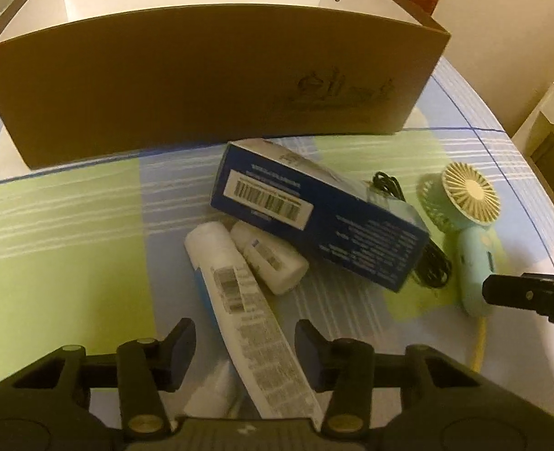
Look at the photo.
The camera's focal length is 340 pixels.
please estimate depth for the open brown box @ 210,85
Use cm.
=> 21.8
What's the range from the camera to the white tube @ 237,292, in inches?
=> 7.1
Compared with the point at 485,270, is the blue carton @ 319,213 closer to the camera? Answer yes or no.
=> Yes.
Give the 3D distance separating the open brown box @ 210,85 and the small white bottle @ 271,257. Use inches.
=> 4.9
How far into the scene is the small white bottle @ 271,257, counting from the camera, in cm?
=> 19.6
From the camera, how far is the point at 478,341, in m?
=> 0.213
